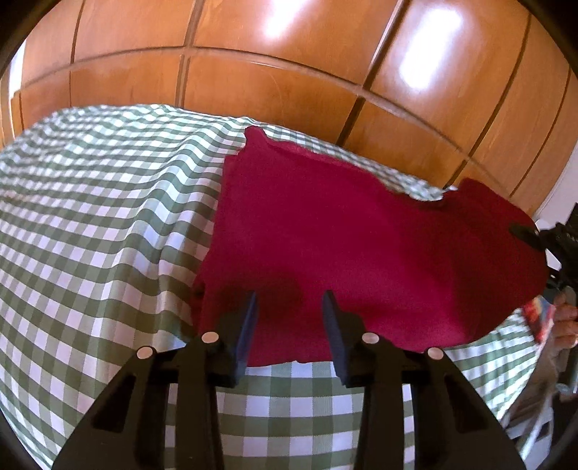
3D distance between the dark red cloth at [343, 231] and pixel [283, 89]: 36.5 centimeters.
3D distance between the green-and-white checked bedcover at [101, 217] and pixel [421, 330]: 31.3 centimeters.
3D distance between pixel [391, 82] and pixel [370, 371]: 52.9 centimeters.
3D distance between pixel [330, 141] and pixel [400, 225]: 32.6 centimeters.
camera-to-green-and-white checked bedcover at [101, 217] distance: 16.2 centimeters.
